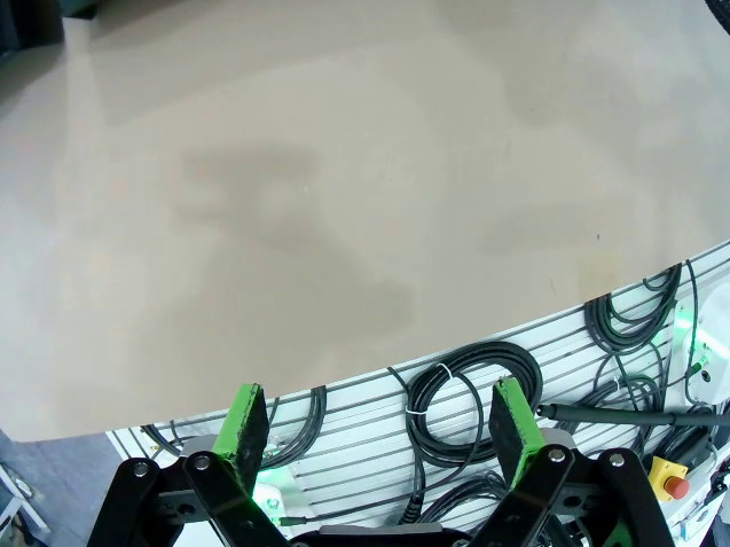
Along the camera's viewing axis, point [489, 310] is 30.1 cm out.
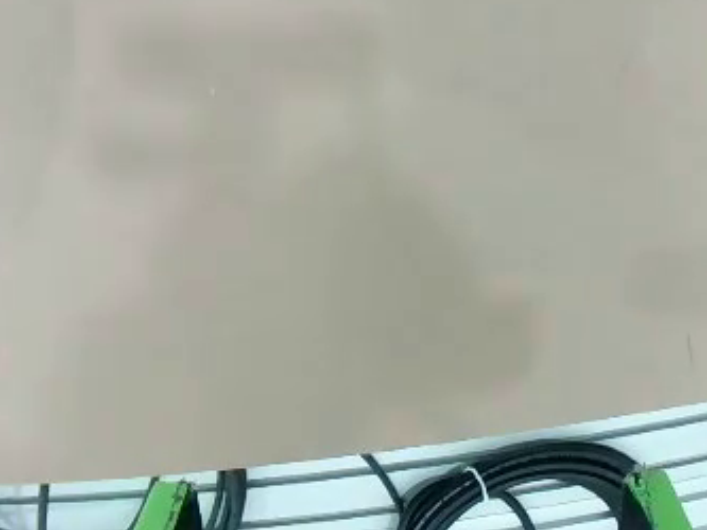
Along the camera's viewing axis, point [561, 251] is 26.4 cm out.
